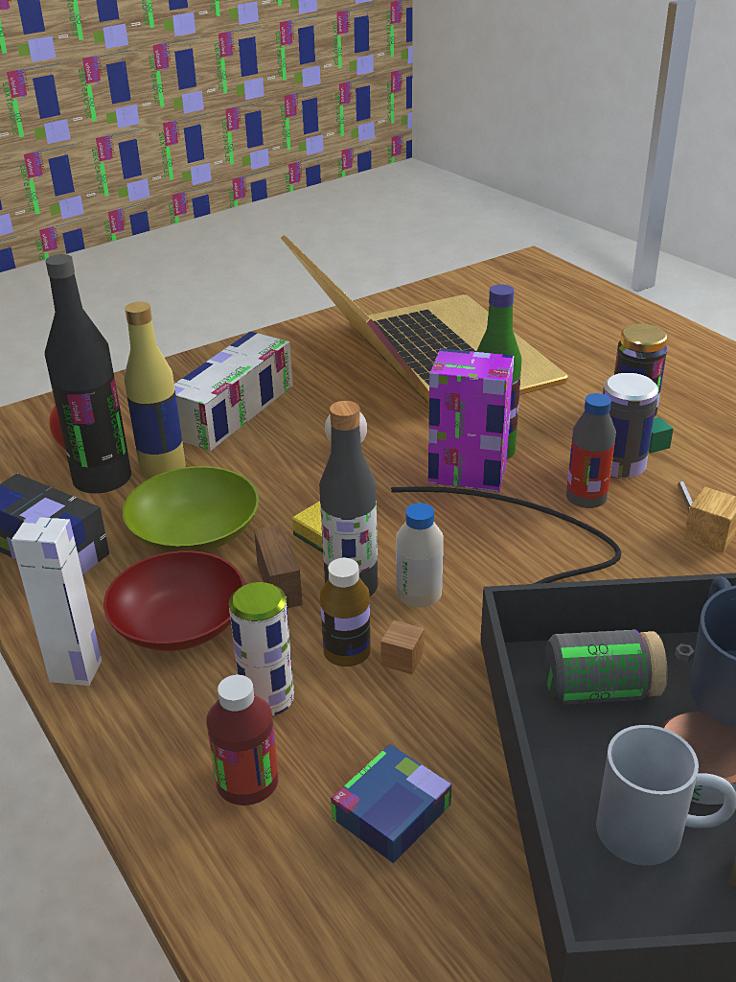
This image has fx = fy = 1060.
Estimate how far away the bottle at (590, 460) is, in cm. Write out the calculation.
Actual size ≈ 14.6 cm
Edges: (585, 507), (599, 393)
Size in the image = √((599 − 585)² + (507 − 393)²) = 115 px
Depth = focal length × actual size ÷ size in the image = 1060 × 14.6 ÷ 115 = 134.6 cm
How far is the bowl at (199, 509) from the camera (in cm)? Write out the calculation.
Actual size ≈ 15.8 cm
Edges: (123, 509), (256, 509)
Size in the image = 256 − 123 = 133 px
Depth = focal length × actual size ÷ size in the image = 1060 × 15.8 ÷ 133 = 125.9 cm
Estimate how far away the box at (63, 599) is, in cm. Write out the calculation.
Actual size ≈ 5.4 cm
Edges: (30, 607), (86, 594)
Size in the image = √((86 − 30)² + (607 − 594)²) = 57 px
Depth = focal length × actual size ÷ size in the image = 1060 × 5.4 ÷ 57 = 100.4 cm
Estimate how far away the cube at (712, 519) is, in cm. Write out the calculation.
Actual size ≈ 6.5 cm
Edges: (704, 545), (722, 492)
Size in the image = √((722 − 704)² + (545 − 492)²) = 56 px
Depth = focal length × actual size ÷ size in the image = 1060 × 6.5 ÷ 56 = 123.0 cm
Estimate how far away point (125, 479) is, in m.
1.373
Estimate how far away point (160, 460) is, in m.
1.363
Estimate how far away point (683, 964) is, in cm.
77.1
